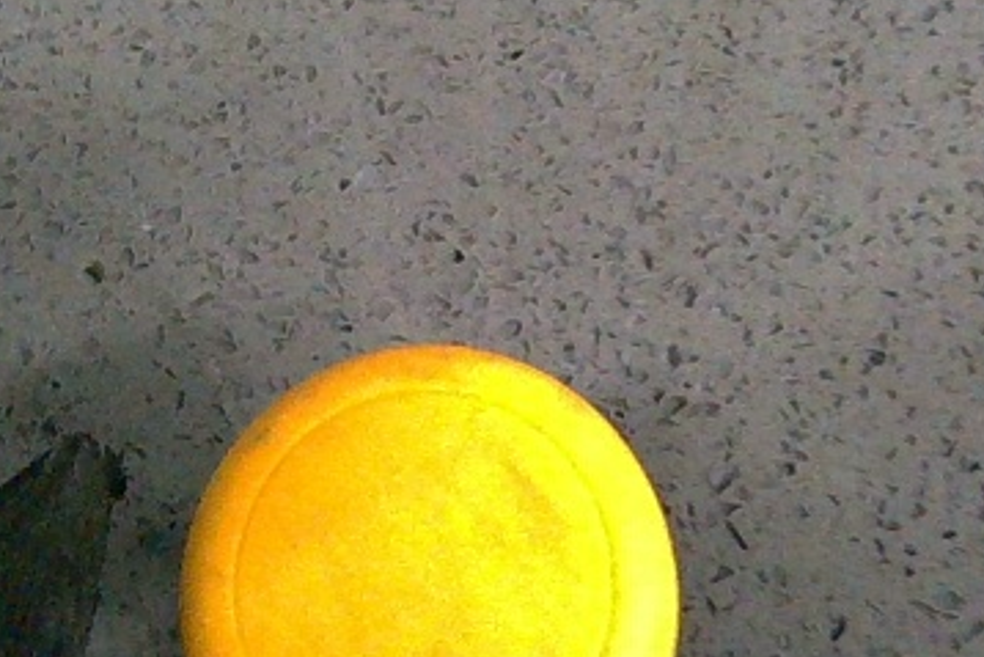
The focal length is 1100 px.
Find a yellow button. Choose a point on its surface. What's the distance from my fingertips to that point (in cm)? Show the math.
Where the fingertips would meet: at (540, 478), depth ≈ 10.2 cm
Yellow button: at (432, 606), depth ≈ 7.7 cm
Forward = object depth - fingertip depth = 7.7 - 10.2 = -2.5 cm
Right of the fingertips ≈ -1.0 cm
Down from the fingertips ≈ 0.4 cm
Distance = √(forward² + right² + down²) = √((-2.5)² + (-1.0)² + 0.4²) = 2.7 cm
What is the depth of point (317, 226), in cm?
17.4
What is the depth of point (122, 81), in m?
0.191
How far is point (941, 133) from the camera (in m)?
0.176
